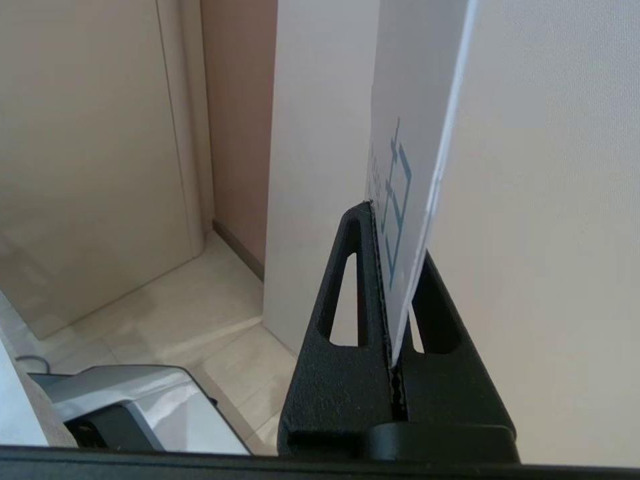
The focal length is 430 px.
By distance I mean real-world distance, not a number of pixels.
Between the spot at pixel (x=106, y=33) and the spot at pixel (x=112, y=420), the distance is 583 millimeters.
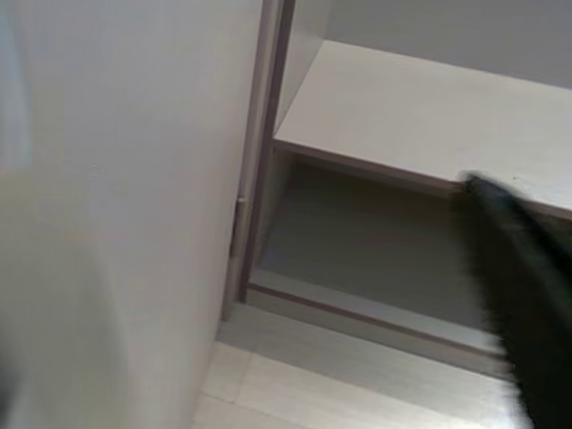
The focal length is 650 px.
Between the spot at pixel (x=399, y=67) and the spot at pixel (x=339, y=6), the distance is 184 millimeters.
